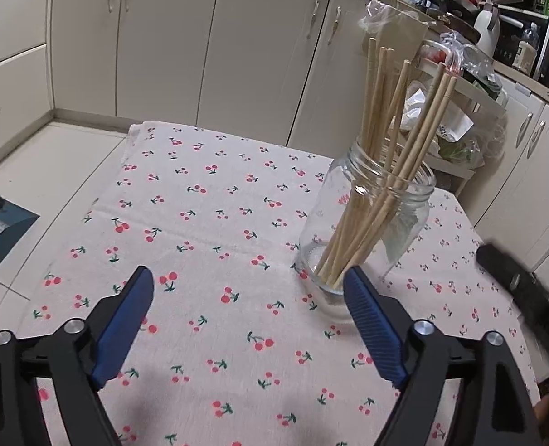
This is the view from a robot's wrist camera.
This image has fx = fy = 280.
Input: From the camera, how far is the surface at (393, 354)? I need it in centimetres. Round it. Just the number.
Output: 7
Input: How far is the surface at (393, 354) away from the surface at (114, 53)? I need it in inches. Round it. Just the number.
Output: 47
